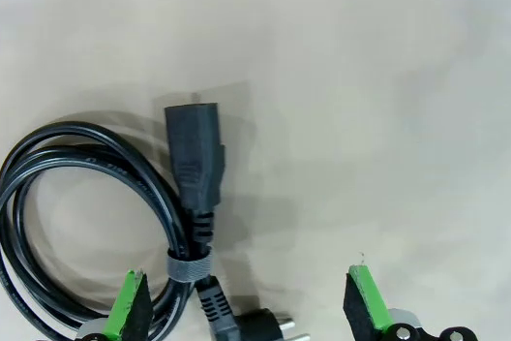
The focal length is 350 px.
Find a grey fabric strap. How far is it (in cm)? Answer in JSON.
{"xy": [183, 271], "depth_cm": 15.2}
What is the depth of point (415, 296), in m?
0.206
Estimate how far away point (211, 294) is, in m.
0.167
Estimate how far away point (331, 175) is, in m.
0.173
